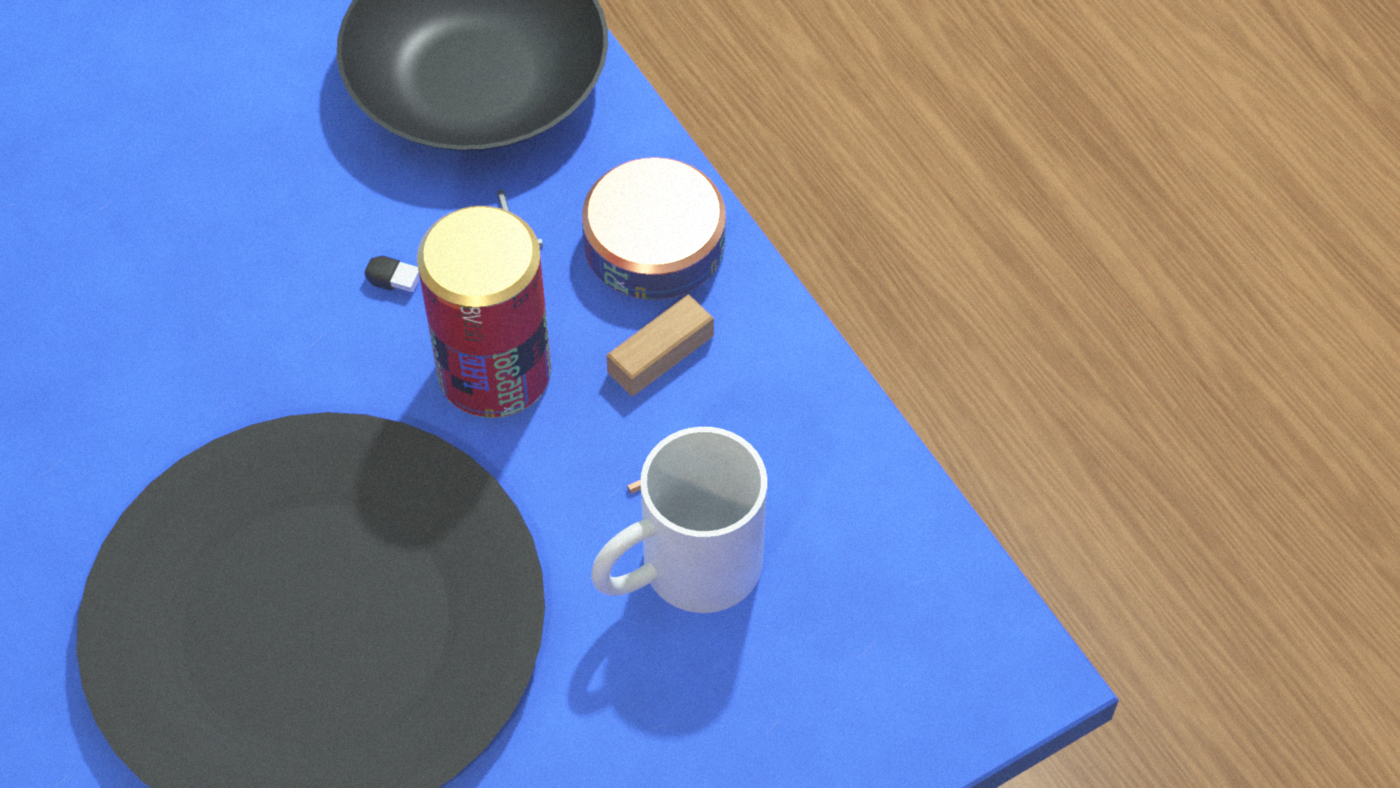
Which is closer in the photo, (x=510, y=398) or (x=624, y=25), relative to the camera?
(x=510, y=398)

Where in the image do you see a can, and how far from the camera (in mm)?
(654, 228), 1334 mm

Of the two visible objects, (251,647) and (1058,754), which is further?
(1058,754)

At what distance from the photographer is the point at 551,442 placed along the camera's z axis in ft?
4.257

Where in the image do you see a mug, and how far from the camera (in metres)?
(695, 499), 1.261 metres

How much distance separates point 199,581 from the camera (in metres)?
1.246

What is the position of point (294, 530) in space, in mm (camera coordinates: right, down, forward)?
(-225, 76, 1263)

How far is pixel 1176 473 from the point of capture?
2.079 m

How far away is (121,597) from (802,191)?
114.0 centimetres

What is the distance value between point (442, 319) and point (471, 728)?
0.219m

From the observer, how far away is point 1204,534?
2.046 metres

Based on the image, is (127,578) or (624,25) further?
(624,25)

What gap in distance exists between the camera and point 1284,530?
204.8cm

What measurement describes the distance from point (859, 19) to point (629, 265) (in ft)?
3.635

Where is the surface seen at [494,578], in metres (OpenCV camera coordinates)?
(-0.112, 0.100, 1.239)

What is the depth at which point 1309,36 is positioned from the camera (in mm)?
2353

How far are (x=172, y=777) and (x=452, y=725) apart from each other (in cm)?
14.6

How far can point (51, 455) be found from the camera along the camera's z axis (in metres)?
1.292

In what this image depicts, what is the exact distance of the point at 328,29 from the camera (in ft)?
4.787
